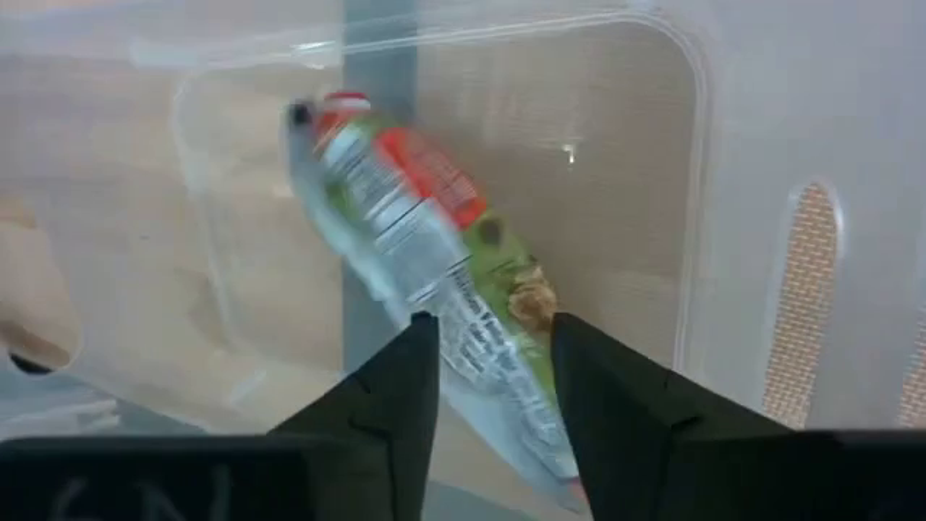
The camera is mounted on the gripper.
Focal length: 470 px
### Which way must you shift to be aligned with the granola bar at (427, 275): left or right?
Left.

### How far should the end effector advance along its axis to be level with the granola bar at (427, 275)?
~22 millimetres.

